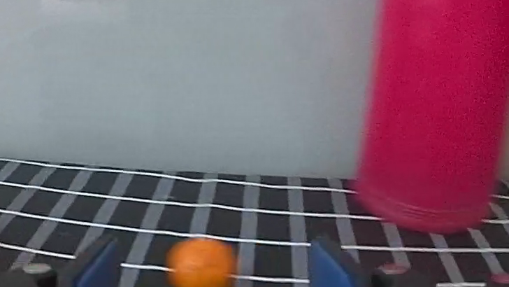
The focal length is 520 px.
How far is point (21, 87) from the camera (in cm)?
50.9
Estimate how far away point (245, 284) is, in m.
0.334
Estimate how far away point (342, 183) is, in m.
0.479
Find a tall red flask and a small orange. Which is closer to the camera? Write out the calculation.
Tall red flask: pixel (452, 47), depth: about 36.1 cm
Small orange: pixel (200, 264), depth: about 30.3 cm
Compare the depths: 30.3 < 36.1
Closer: small orange
